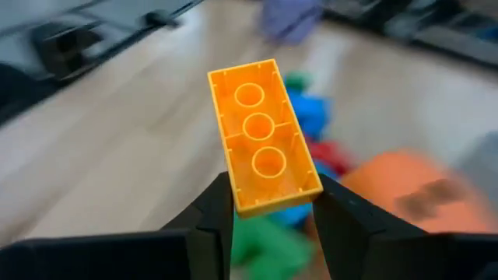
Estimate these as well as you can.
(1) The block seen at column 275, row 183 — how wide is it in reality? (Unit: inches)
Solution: That'd be about 1.2 inches.
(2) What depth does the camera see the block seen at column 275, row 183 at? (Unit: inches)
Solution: The block seen at column 275, row 183 sits about 3.5 inches away.
